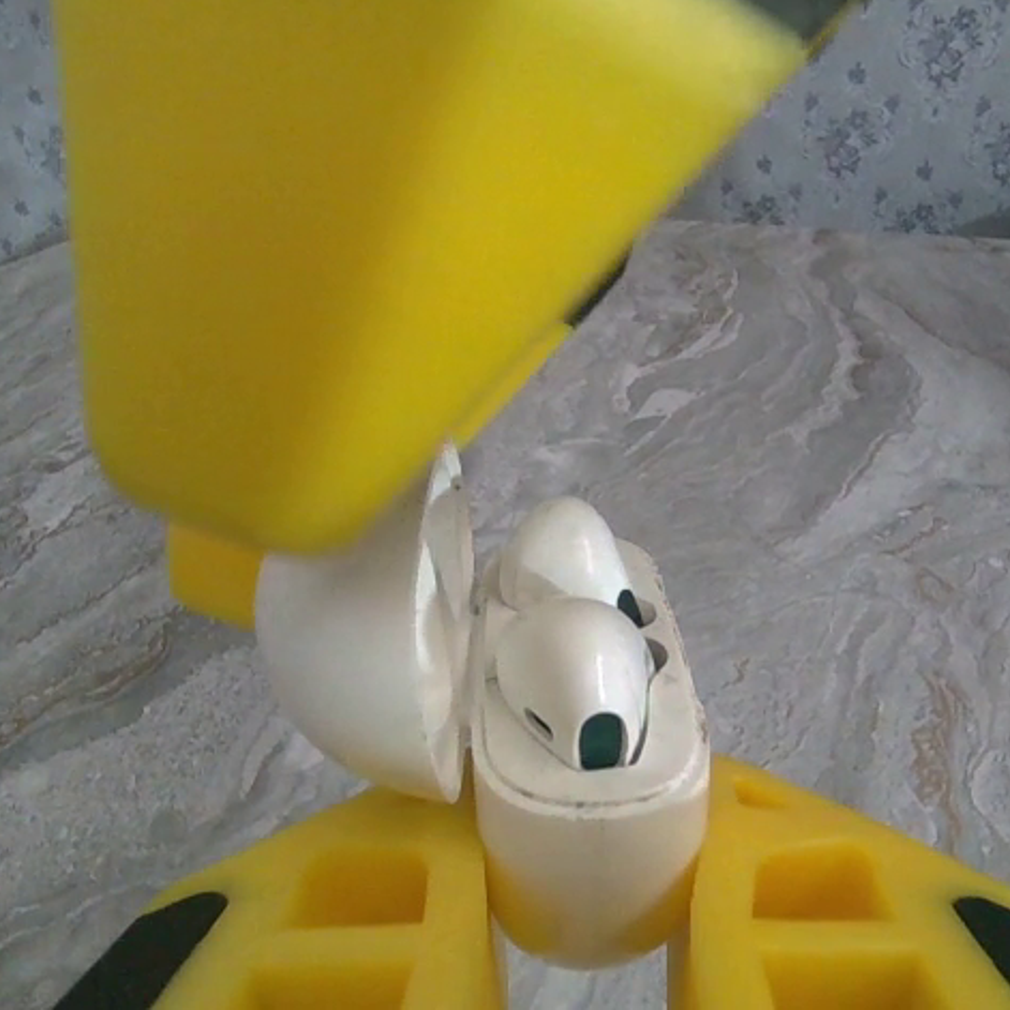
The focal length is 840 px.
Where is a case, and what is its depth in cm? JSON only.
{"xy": [597, 837], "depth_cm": 6.2}
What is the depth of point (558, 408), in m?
0.43
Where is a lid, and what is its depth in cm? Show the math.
Position in the image: (361, 646)
Edge pixels: (257, 613), (469, 624)
Size in pixels = sqrt((469 - 257)^2 + (624 - 613)^2) = 212 px
True size ≈ 1.7 cm
Distance = focal length * true size / size in pixels = 840 * 1.7 / 212 = 6.7 cm
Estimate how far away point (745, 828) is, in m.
0.07
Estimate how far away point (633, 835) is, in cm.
6.3
